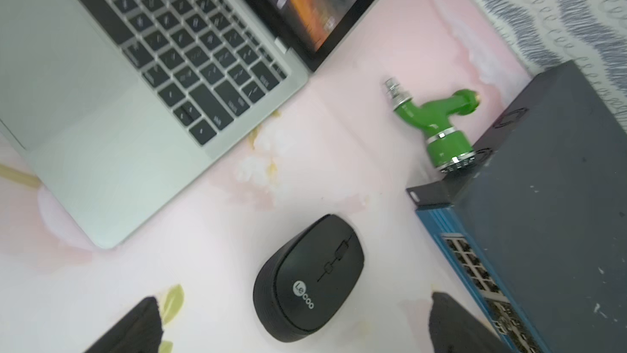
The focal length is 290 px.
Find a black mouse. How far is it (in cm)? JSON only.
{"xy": [307, 277], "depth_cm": 21.4}
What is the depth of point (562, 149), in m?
0.315
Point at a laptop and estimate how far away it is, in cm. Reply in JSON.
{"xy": [130, 24], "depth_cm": 24.0}
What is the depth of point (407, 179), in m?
0.296
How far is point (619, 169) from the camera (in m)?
0.339
